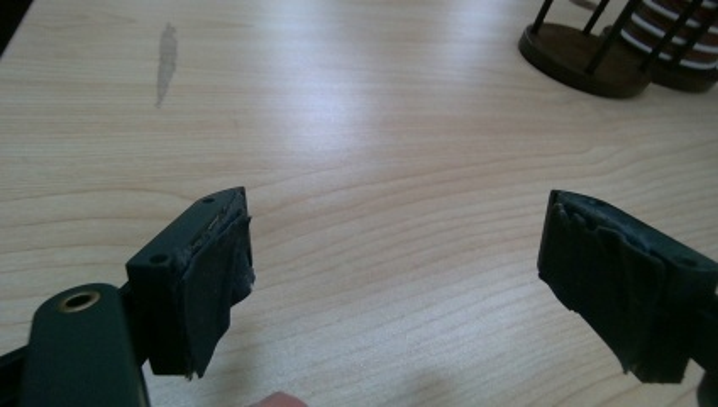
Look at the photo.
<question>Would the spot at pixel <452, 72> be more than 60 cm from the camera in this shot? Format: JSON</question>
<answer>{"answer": false}</answer>
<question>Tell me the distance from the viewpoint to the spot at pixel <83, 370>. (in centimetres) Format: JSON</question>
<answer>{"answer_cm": 4.7}</answer>
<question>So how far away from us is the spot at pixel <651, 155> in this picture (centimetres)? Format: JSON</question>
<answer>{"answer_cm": 23.5}</answer>
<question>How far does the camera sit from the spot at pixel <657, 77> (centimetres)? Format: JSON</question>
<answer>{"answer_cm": 31.5}</answer>
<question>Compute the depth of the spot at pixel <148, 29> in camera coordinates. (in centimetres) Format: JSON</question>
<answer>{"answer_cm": 22.9}</answer>
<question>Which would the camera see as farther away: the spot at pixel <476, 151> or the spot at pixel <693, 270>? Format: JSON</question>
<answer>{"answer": "spot at pixel <476, 151>"}</answer>
